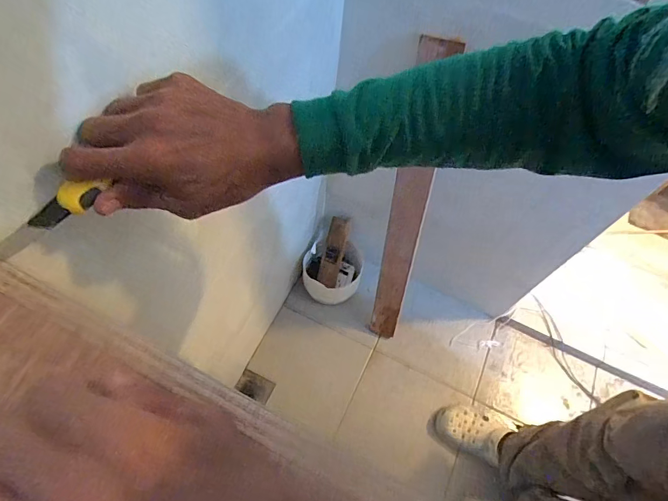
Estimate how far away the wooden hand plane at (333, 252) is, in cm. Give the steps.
Endpoints: (343, 215), (324, 286)
Physical span ≈ 21.9 cm
Span in pixels = √((343 - 324)² + (286 - 215)²) = 73 px
Focal length ≈ 410 px
Depth = focal length · physical span / span in pixels = 410 · 21.9 / 73 = 123.0 cm
